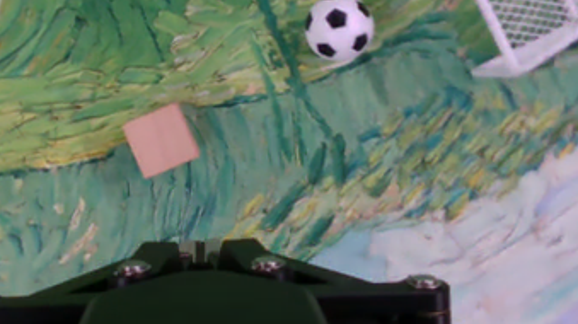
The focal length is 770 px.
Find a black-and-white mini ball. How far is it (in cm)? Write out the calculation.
Position in the image: (338, 21)
Endpoints: (307, 39), (370, 18)
Apparent span = √((370 - 307)² + (39 - 18)²) = 66 px
Physical span ≈ 3.4 cm
Distance from the camera = focal length × physical span / apparent span = 770 × 3.4 / 66 = 39.7 cm
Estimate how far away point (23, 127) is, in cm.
42.1
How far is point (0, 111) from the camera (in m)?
0.42
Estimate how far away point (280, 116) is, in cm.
42.3
